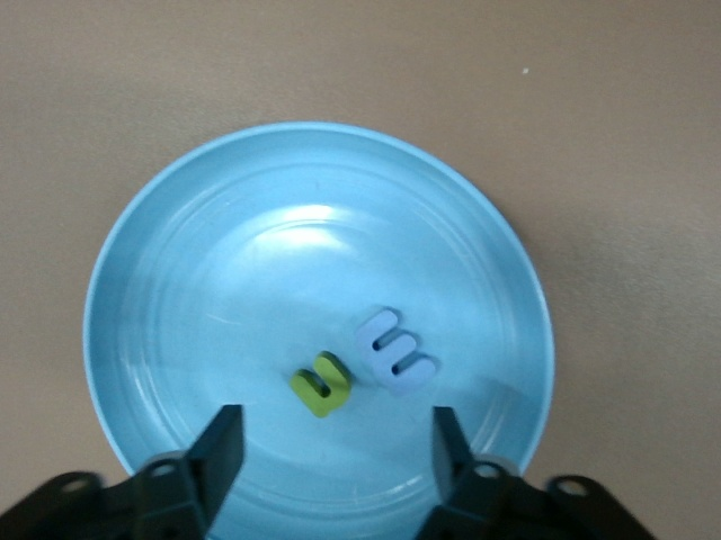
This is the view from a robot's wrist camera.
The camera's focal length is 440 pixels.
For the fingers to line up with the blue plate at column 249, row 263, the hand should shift four centimetres to the left.
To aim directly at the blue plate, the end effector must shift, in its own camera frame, up.
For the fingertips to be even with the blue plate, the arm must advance four centimetres.
